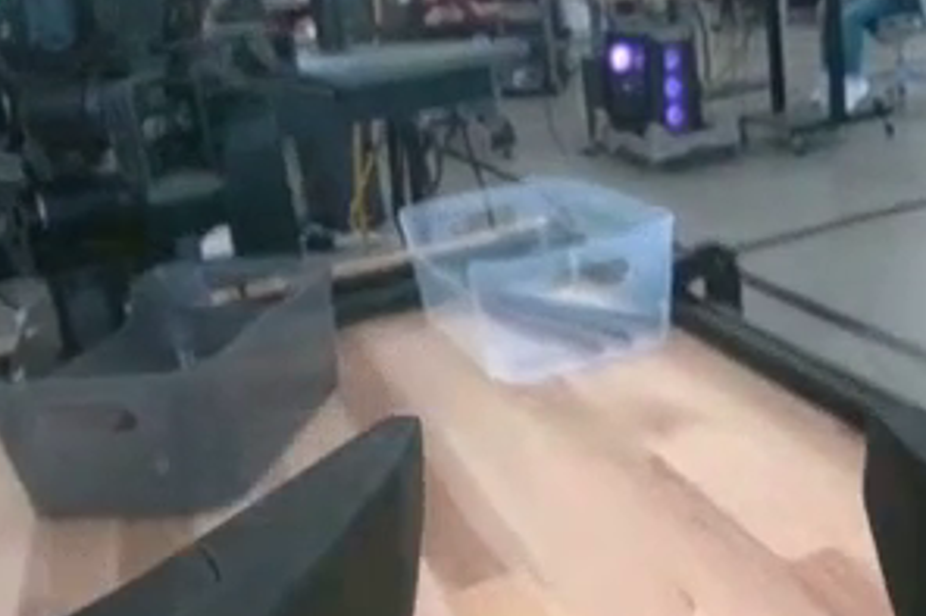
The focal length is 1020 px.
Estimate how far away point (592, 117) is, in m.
4.589
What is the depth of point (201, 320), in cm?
68.9
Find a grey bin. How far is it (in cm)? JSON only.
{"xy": [145, 429], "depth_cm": 51.1}
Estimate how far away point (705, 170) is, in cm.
442.6
